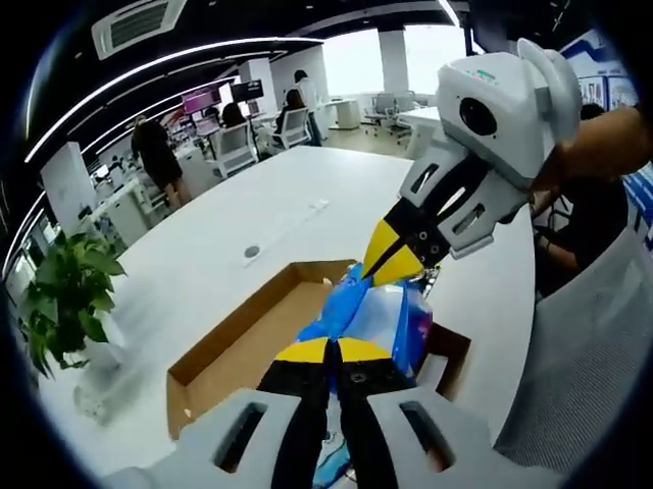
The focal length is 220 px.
Can you tell how far the surface at column 394, row 94 is from the camera in metres? Just the number. 3.49
Depth reading at the surface at column 247, row 78 in metres? Just the number. 4.51
How far back from the lens is the surface at column 323, row 128 in metres? Just the number. 4.05
How long would a straight line from the surface at column 247, row 78 to the surface at column 394, row 94 be in metres? Just the number. 4.23
How far apart, point to point, are the surface at column 265, row 149 and the surface at column 293, row 311 in metres? Just the number. 3.64
I want to know how far the surface at column 293, row 311 is from the camera. (Unit: metres) Just the number. 0.31
distance the surface at column 323, row 192 and the surface at column 365, row 115
(Unit: metres) Just the number. 4.47
